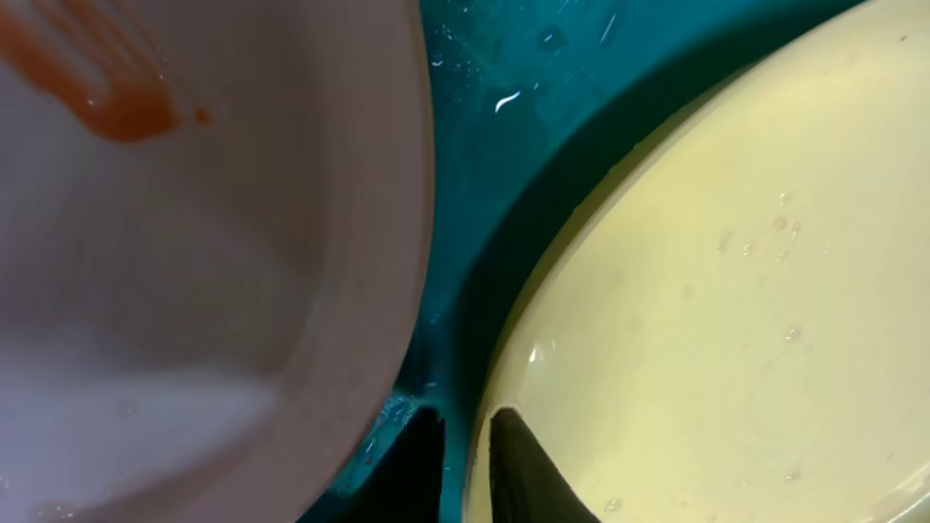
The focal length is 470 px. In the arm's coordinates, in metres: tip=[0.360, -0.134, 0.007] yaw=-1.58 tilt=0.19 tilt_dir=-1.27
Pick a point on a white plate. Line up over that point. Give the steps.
White plate: pixel (176, 262)
Spot straight below the gripper: (456, 400)
Error right in the picture ≈ -0.048 m
Error up in the picture ≈ 0.037 m
Picture right, in the arm's axes = (cos(yaw), sin(yaw)) = (cos(-1.58), sin(-1.58)) = (-0.009, -1.000)
Picture up, in the arm's axes = (-sin(yaw), cos(yaw)) = (1.000, -0.009)
Move = error right × picture right + error up × picture up = -0.048 × (-0.009, -1.000) + 0.037 × (1.000, -0.009) = (0.037, 0.048) m
Target = tip + move = (0.360, -0.134) + (0.037, 0.048) = (0.397, -0.086) m
Length of the move = √(0.037² + 0.048²) = 0.061 m
Lined up before the move (within 0.02 m)? 0.061 ≥ 0.02, so no
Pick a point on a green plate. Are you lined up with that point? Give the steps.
Green plate: pixel (727, 292)
Spot straight below the gripper: (456, 400)
Error right in the picture ≈ 0.060 m
Error up in the picture ≈ 0.023 m
Picture right, in the arm's axes = (cos(yaw), sin(yaw)) = (cos(-1.58), sin(-1.58)) = (-0.009, -1.000)
Picture up, in the arm's axes = (-sin(yaw), cos(yaw)) = (1.000, -0.009)
Move = error right × picture right + error up × picture up = 0.060 × (-0.009, -1.000) + 0.023 × (1.000, -0.009) = (0.022, -0.060) m
Target = tip + move = (0.360, -0.134) + (0.022, -0.060) = (0.382, -0.194) m
Length of the move = √(0.022² + (-0.060)²) = 0.064 m
Lined up (within 0.02 m)? 0.064 ≥ 0.02, so no
